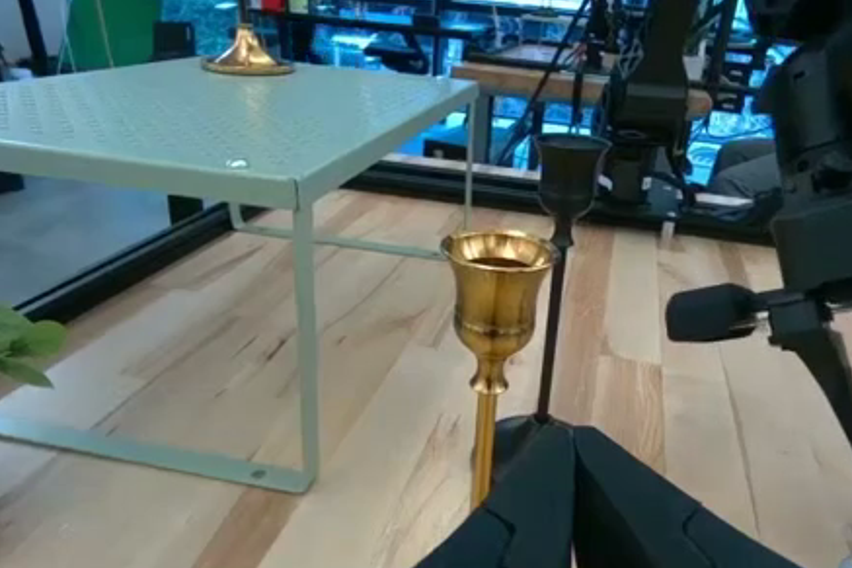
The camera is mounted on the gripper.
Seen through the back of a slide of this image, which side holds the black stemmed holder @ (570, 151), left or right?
left
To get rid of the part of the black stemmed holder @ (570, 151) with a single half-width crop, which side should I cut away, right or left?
right
